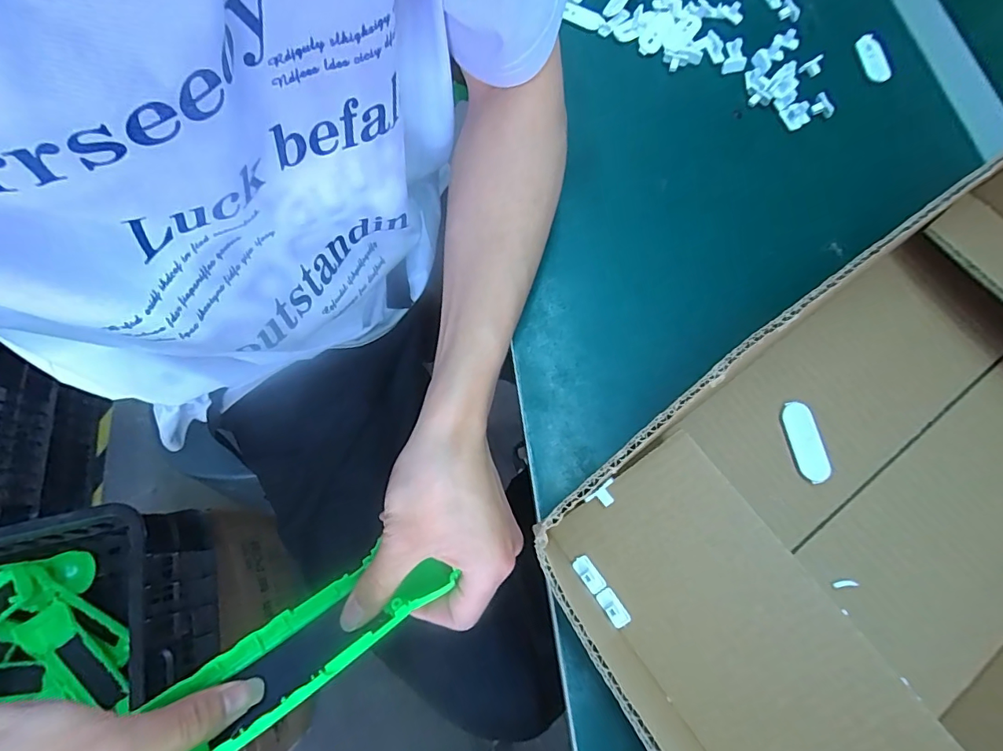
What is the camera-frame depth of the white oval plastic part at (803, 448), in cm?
29.7
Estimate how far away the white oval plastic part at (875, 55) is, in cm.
40.2
